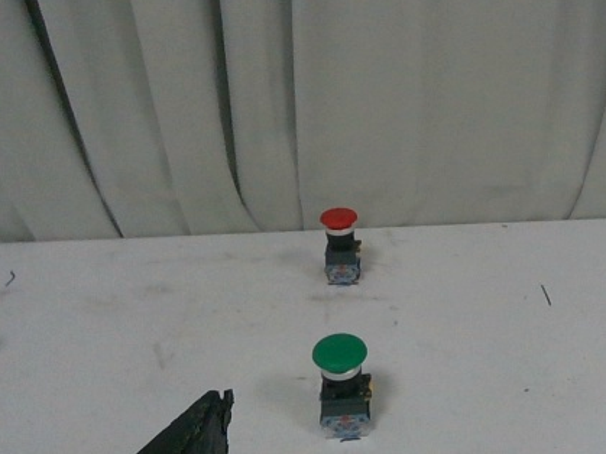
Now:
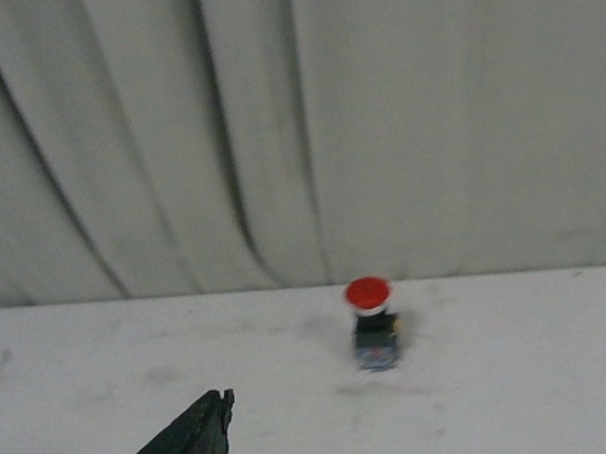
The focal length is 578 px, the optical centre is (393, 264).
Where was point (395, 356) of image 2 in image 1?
[358, 275]
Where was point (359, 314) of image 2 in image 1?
[330, 234]
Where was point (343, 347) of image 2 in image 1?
[314, 271]
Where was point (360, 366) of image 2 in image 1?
[330, 282]
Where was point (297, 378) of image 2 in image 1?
[276, 290]
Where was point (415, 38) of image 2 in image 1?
[384, 19]
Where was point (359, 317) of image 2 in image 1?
[330, 237]
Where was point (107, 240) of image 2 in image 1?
[112, 179]
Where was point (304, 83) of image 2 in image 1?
[296, 49]
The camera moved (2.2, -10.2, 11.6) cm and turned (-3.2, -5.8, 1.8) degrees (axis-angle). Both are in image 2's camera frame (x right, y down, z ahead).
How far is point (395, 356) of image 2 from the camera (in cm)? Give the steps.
Same point in image 1: (358, 275)
Lens distortion: small
Without the rotation = (358, 275) rotated by (3.2, 5.8, -1.8) degrees = (416, 243)
Disparity in y = 243 − 356 = -113 px
Pixels from centre = 243 − 264 = -21 px
Depth = (focal length × move down − pixels from centre × move ahead) / disparity = (578 × (-10.2) − (-21) × 11.6) / (-113) = (-5895.6 − (-243.6)) / (-113) = -5652 / (-113) = 50.0 cm
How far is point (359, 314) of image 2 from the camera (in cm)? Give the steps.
Same point in image 1: (330, 234)
Lens distortion: small
Without the rotation = (330, 234) rotated by (3.2, 5.8, -1.8) degrees = (387, 203)
Disparity in y = 203 − 314 = -111 px
Pixels from centre = 203 − 264 = -61 px
Depth = (focal length × move down − pixels from centre × move ahead) / disparity = (578 × (-10.2) − (-61) × 11.6) / (-111) = (-5895.6 − (-707.6)) / (-111) = -5188 / (-111) = 46.7 cm
